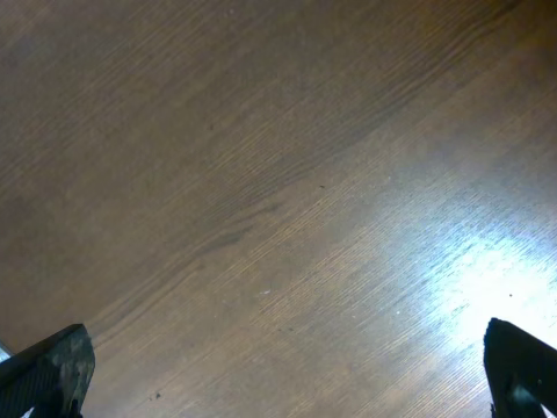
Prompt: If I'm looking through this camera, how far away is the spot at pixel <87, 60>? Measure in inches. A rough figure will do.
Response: 14 inches

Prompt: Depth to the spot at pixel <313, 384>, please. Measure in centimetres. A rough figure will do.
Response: 39 centimetres

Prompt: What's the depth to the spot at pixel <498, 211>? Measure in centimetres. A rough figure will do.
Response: 38 centimetres

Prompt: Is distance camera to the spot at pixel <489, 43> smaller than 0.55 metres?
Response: yes

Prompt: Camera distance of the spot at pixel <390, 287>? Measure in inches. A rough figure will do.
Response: 15 inches

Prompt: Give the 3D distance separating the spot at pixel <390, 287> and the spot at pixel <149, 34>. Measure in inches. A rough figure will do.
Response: 13 inches

